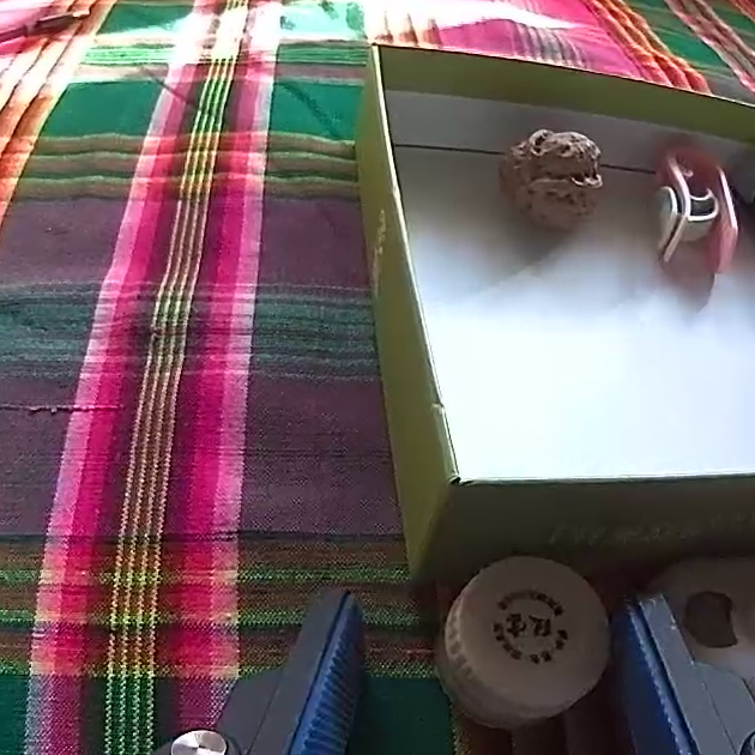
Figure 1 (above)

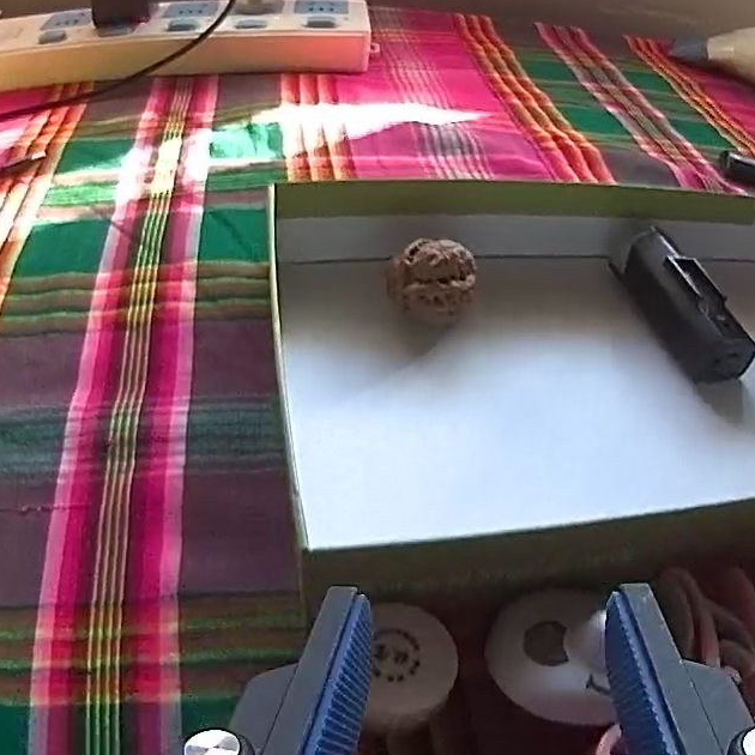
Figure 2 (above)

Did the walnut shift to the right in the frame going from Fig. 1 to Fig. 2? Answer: no
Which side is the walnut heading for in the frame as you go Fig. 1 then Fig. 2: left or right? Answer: left
